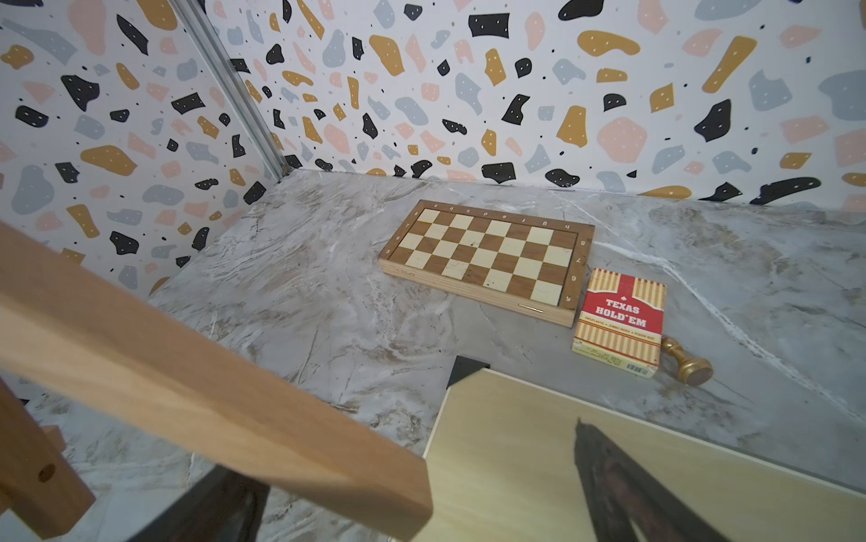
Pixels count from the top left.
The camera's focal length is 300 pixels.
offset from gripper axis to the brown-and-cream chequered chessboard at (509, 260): Right by 92 mm and down by 58 mm
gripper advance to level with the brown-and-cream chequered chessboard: 251 mm
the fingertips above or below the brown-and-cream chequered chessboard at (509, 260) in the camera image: Below
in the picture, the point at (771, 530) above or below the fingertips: Below
